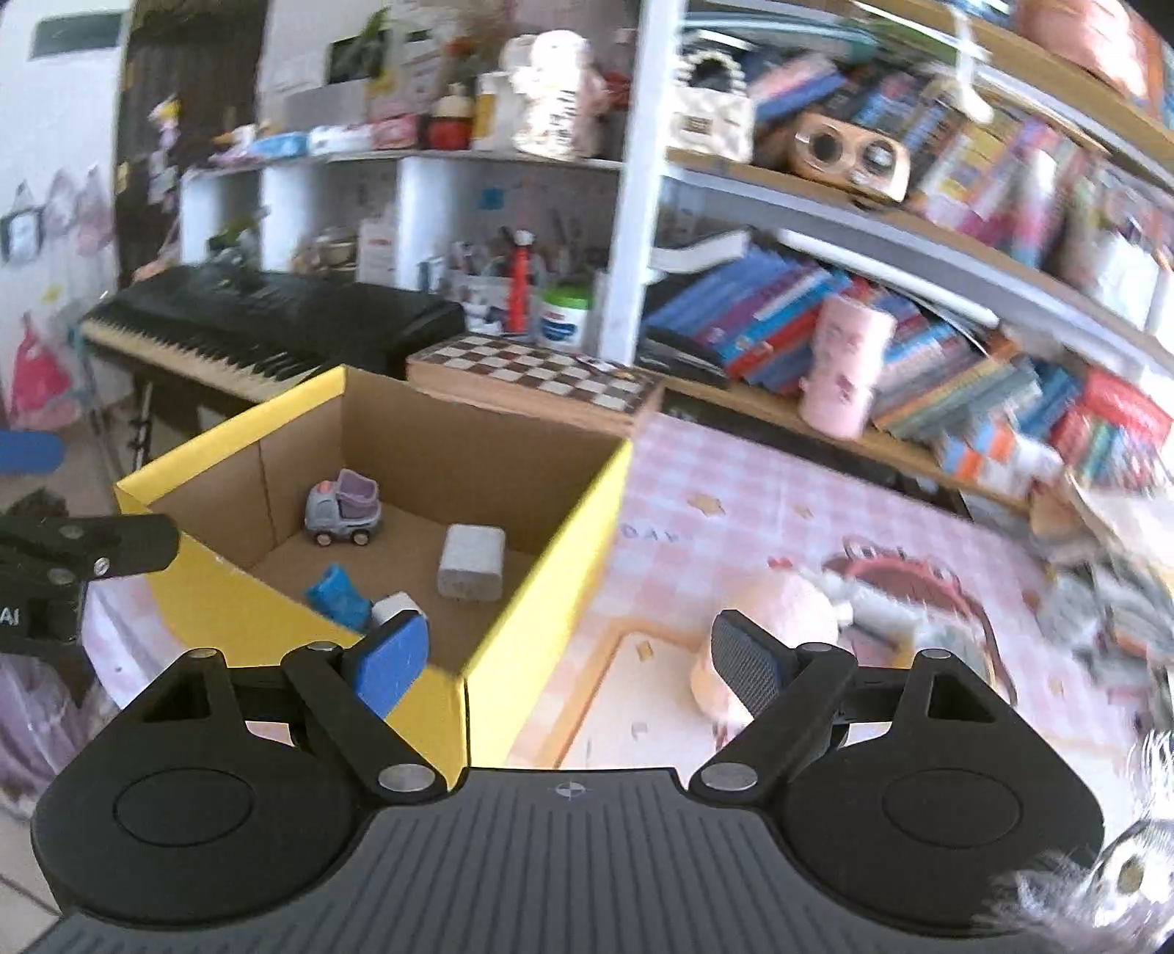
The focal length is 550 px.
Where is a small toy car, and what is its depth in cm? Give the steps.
Location: (344, 508)
Edges: (341, 470), (343, 539)
Size in the image = sqrt((343 - 341)^2 + (539 - 470)^2) = 69 px
True size: about 5.1 cm
Distance from the camera = focal length * true size / size in the image = 550 * 5.1 / 69 = 40.7 cm
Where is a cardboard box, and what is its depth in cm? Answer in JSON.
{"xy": [446, 461], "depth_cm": 39.5}
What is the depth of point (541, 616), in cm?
24.7
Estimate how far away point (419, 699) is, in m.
0.183
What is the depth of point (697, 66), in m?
0.508
